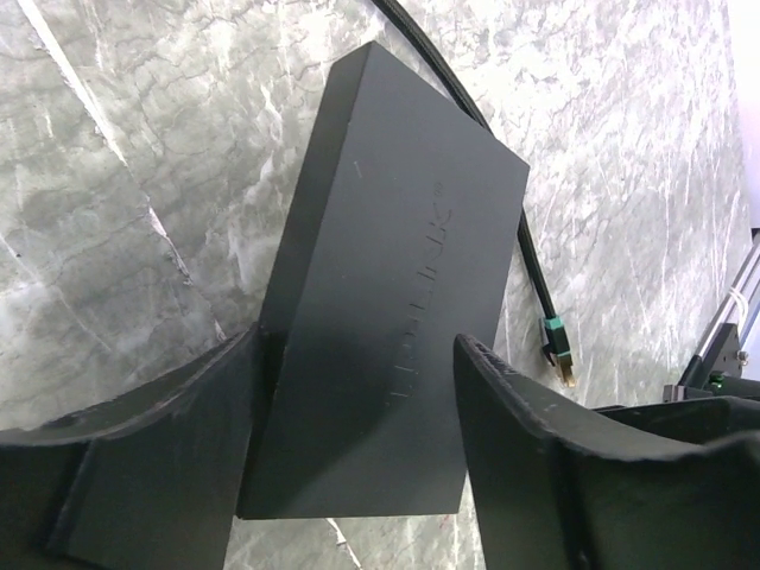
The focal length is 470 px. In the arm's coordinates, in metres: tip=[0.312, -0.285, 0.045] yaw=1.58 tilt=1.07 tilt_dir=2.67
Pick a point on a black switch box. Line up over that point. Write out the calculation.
Black switch box: at (394, 254)
Where the gripper would land: (355, 342)
Offset right in the picture ≈ 0.014 m
Offset up in the picture ≈ 0.029 m
Picture right, in the arm's axes = (cos(yaw), sin(yaw)) = (cos(1.58), sin(1.58)) = (-0.009, 1.000)
Picture up, in the arm's axes = (-sin(yaw), cos(yaw)) = (-1.000, -0.009)
Move = offset right · picture right + offset up · picture up = 0.014 · (-0.009, 1.000) + 0.029 · (-1.000, -0.009) = (-0.029, 0.014) m
New position = tip + move = (0.312, -0.285) + (-0.029, 0.014) = (0.283, -0.271) m
Distance to move = √((-0.029)² + 0.014²) = 0.032 m
Already lined up (within 0.02 m)? 0.032 ≥ 0.02, so no
